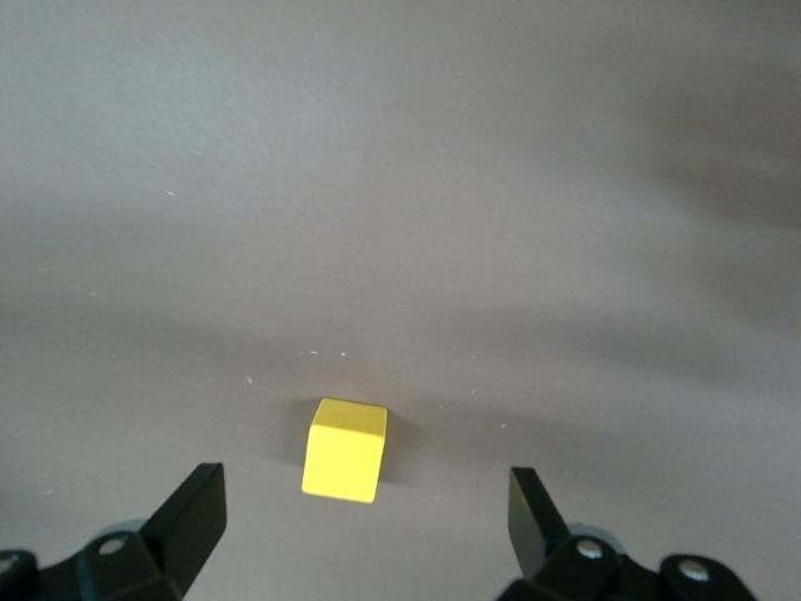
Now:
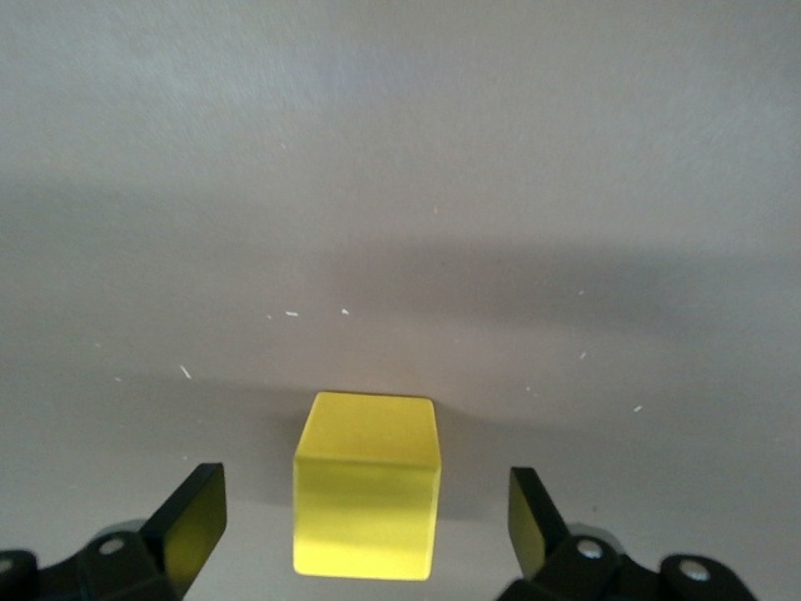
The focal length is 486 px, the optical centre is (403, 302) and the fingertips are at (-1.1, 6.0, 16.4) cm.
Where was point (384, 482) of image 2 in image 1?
[357, 445]
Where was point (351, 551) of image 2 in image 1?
[335, 480]
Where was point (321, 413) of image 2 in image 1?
[324, 409]
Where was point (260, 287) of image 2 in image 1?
[298, 336]
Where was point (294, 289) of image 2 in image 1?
[316, 339]
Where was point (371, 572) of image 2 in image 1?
[344, 494]
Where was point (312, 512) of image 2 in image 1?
[317, 457]
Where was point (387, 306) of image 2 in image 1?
[366, 353]
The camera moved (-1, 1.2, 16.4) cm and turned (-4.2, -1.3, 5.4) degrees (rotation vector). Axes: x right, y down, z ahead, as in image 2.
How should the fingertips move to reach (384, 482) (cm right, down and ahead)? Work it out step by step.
In image 1: (357, 445)
Lens distortion: small
Corrected for the turn = (357, 445) rotated by (4.2, 1.3, -5.4) degrees = (381, 410)
Disparity in y = 410 - 482 = -72 px
Pixels from centre = 410 - 302 = 108 px
Depth = (focal length × move down - pixels from centre × move ahead) / disparity = (486 × 1.2 - 108 × 16.4) / (-72) = (583.2 - 1771.2) / (-72) = -1188 / (-72) = 16.5 cm
Right of the camera = (x - centre x) × depth / focal length = (384 - 403) × 16.5 / 486 = -0.6 cm
Down from the camera = (y - centre y) × depth / focal length = (482 - 302) × 16.5 / 486 = 6.1 cm
Offset = (right, down, depth) - fingertips = (-0.6, 6.1, 16.5) - (-1.1, 6.0, 16.4) = (0.5, 0.1, 0.1) cm
Would the fingertips close on that exact spot? yes
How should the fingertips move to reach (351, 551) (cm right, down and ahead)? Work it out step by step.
In image 1: (335, 480)
Lens distortion: small
Corrected for the turn = (335, 480) rotated by (4.2, 1.3, -5.4) degrees = (363, 445)
Disparity in y = 445 - 551 = -106 px
Pixels from centre = 445 - 302 = 143 px
Depth = (focal length × move down - pixels from centre × move ahead) / disparity = (486 × 1.2 - 143 × 16.4) / (-106) = (583.2 - 2345.2) / (-106) = -1762 / (-106) = 16.6 cm
Right of the camera = (x - centre x) × depth / focal length = (351 - 403) × 16.6 / 486 = -1.8 cm
Down from the camera = (y - centre y) × depth / focal length = (551 - 302) × 16.6 / 486 = 8.5 cm
Offset = (right, down, depth) - fingertips = (-1.8, 8.5, 16.6) - (-1.1, 6.0, 16.4) = (-0.7, 2.5, 0.2) cm
Would the fingertips close on that exact spot? no
